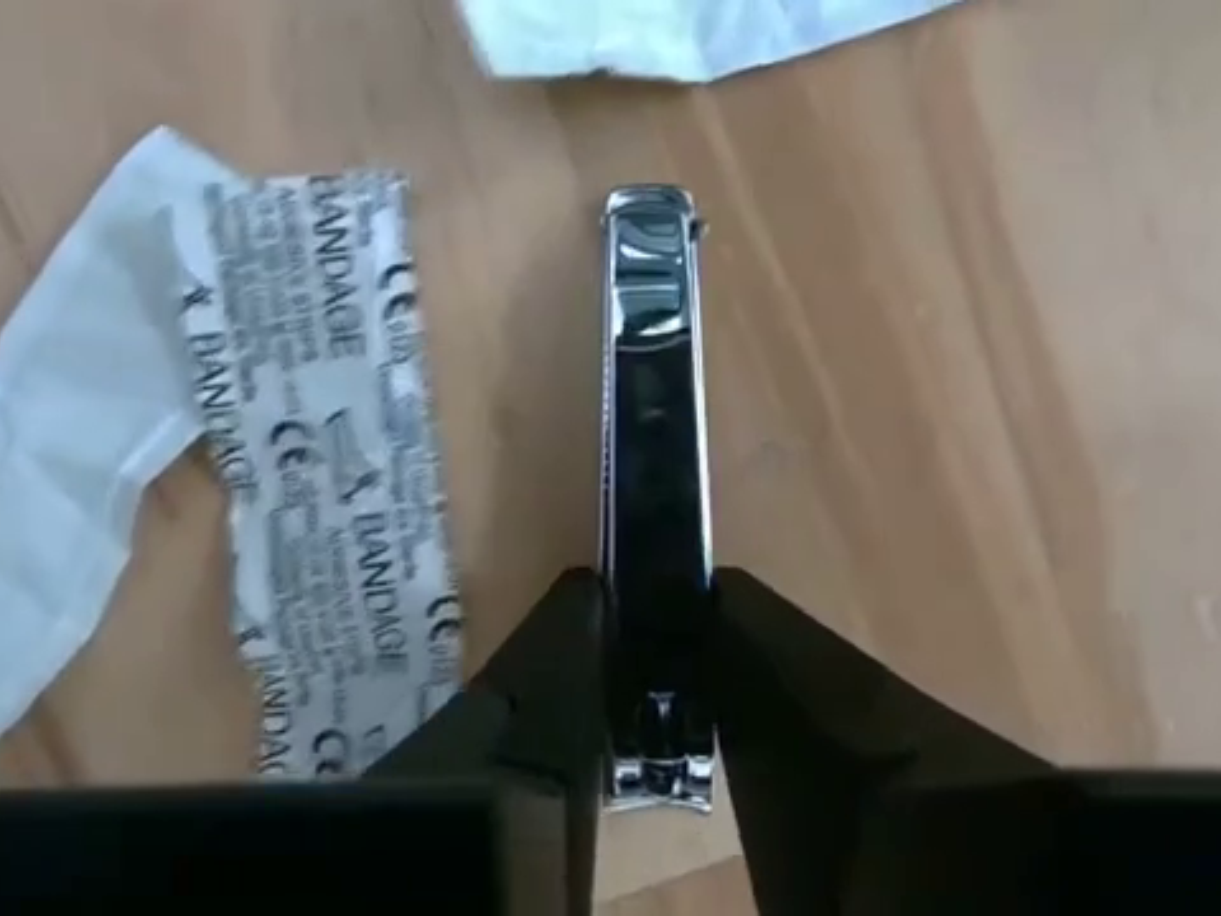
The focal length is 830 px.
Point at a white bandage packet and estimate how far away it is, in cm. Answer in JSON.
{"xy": [303, 484], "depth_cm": 10.5}
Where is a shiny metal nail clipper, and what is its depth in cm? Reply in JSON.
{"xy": [649, 382], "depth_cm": 10.2}
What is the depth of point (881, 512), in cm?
11.4
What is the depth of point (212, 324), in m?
0.103
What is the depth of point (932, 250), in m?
0.111
